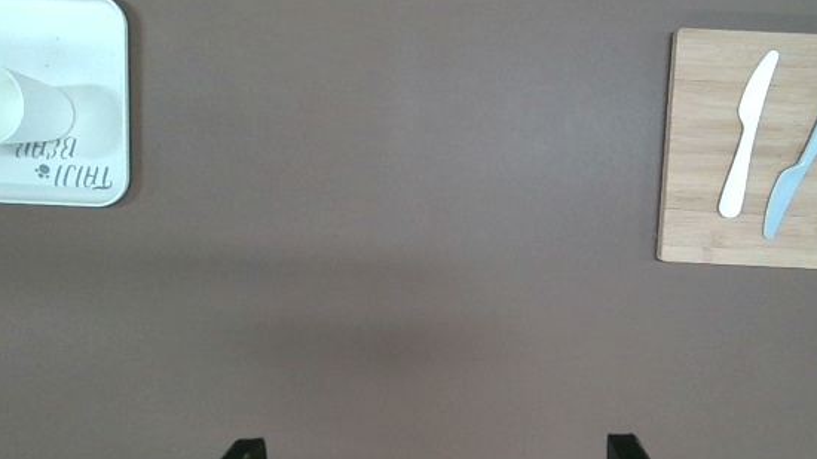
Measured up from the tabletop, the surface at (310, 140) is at 0.0 cm.
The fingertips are 45.2 cm off the tabletop.
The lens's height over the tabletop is 61.0 cm.
